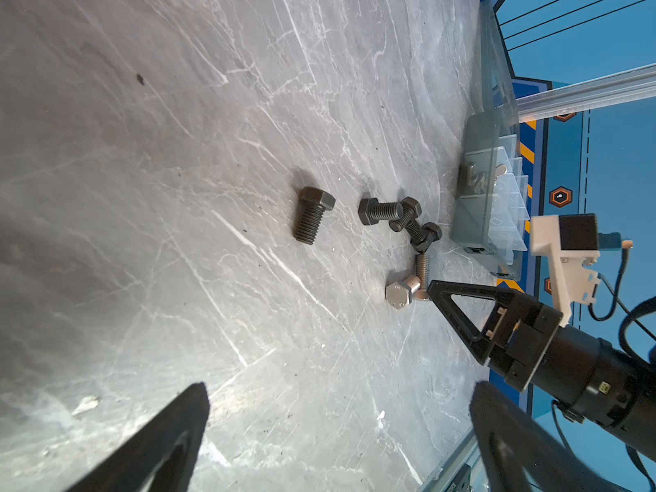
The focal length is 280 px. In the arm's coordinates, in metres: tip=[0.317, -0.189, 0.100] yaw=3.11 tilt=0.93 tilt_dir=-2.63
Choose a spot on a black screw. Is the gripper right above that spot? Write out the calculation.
Black screw: at (316, 200)
Going straight down, the gripper lands at: (217, 337)
Gap right in the image: about 0.056 m
Gap up in the image: about 0.072 m
Image right, in the arm's axes = (cos(yaw), sin(yaw)) = (cos(3.11), sin(3.11)) = (-1.000, 0.032)
Image up, in the arm's axes = (-sin(yaw), cos(yaw)) = (-0.032, -1.000)
Move = gap right * image right + gap up * image up = 0.056 * (-1.000, 0.032) + 0.072 * (-0.032, -1.000) = (-0.058, -0.070) m
Target = tip + move = (0.317, -0.189) + (-0.058, -0.070) = (0.259, -0.259) m
Distance to move = sqrt((-0.058)^2 + (-0.070)^2) = 0.091 m
Lined up (within 0.02 m)? 0.091 >= 0.02, so no
